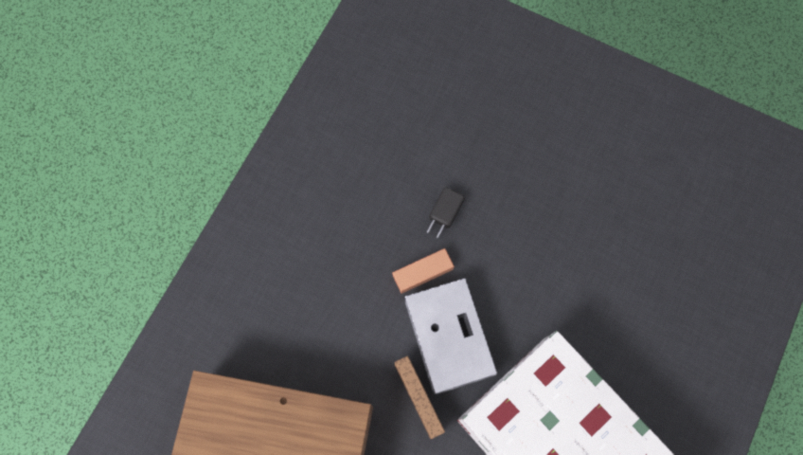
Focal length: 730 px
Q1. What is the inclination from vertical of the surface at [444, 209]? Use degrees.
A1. 90

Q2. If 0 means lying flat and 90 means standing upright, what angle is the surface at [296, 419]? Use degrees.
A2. 0

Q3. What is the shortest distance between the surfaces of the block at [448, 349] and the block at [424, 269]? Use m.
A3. 0.010

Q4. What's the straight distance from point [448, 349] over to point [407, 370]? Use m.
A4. 0.049

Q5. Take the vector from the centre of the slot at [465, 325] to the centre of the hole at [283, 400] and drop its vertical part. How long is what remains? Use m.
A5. 0.206

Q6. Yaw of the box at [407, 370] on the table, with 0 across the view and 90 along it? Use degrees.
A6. 64

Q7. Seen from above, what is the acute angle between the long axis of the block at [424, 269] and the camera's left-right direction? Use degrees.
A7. 25

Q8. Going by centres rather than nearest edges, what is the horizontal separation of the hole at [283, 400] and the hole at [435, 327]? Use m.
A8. 0.175

